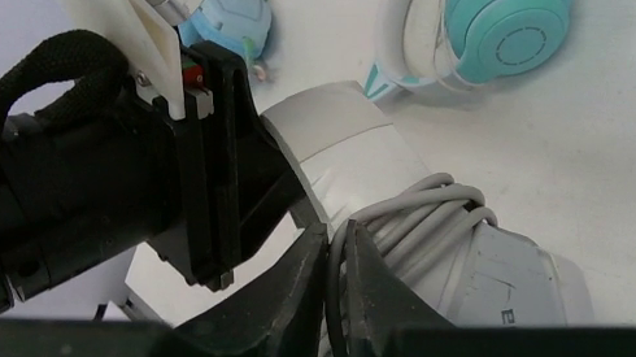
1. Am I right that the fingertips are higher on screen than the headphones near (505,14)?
no
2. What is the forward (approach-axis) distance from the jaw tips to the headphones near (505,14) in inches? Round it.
8 in
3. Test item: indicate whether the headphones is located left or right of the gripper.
right
